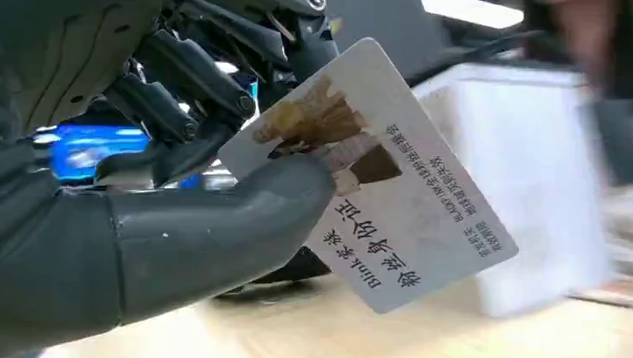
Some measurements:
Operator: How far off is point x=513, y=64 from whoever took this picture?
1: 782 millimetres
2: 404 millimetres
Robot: 2
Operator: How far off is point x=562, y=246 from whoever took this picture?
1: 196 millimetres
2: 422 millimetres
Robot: 2
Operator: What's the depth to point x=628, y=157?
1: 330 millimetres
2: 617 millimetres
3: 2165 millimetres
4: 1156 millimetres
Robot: 1
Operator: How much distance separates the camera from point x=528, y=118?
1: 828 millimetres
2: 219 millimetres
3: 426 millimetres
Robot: 3
